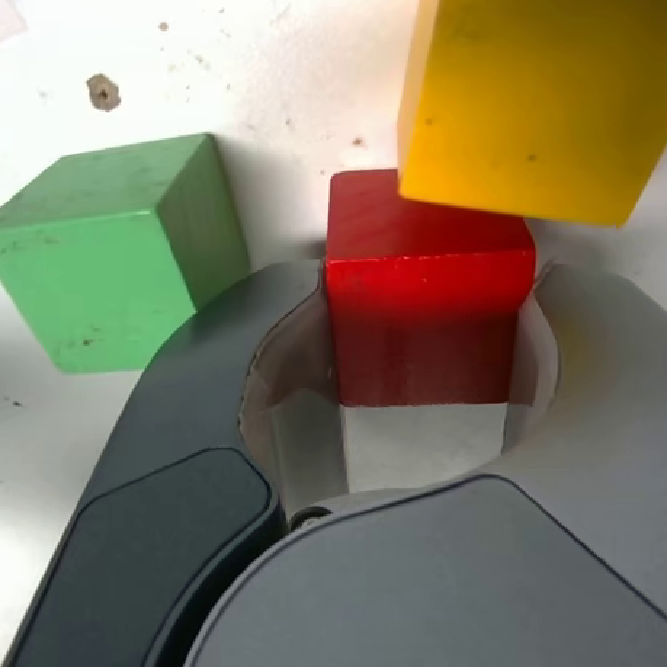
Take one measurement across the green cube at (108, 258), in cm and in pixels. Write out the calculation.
Physical size ≈ 5.5 cm
Opposite edges: (22, 314), (227, 182)
Size in pixels = sqrt((227 - 22)^2 + (314 - 182)^2) = 244 px
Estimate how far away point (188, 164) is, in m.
0.121
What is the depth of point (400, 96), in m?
0.127
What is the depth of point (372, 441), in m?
0.201
